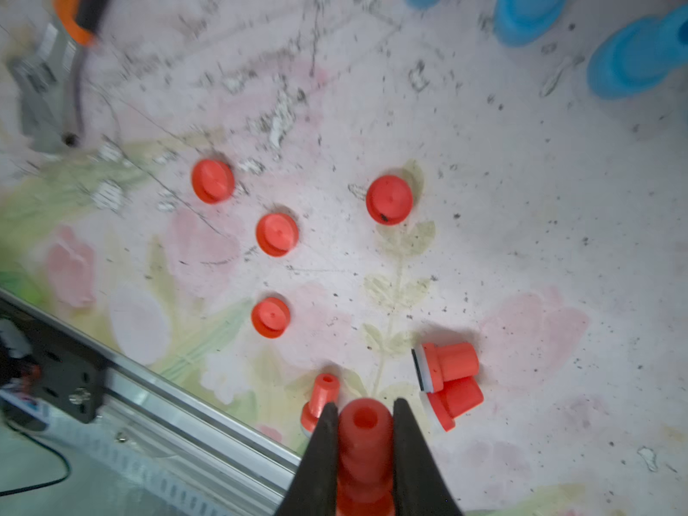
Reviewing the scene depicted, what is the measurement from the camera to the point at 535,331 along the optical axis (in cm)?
16.5

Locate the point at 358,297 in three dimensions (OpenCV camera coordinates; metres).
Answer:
(0.010, 0.024, 0.190)

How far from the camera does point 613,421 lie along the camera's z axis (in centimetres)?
16.7

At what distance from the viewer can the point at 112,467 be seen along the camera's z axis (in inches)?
11.89

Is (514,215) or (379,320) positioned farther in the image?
(379,320)

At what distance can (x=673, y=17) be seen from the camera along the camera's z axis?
90 mm

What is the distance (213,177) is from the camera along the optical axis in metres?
0.191

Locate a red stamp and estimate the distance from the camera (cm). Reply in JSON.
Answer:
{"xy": [363, 451], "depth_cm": 7.8}

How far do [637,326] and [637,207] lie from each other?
62mm

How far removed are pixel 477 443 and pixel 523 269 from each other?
120 millimetres

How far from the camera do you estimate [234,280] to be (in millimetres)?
212

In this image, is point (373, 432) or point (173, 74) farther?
point (173, 74)

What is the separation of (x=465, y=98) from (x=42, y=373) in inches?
15.68

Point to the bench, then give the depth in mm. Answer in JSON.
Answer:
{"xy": [577, 277], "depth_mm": 151}

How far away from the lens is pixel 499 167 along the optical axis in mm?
148

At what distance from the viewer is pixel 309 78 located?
0.531 ft

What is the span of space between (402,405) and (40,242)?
0.317 meters

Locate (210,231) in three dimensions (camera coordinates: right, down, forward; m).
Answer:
(-0.092, -0.017, 0.206)
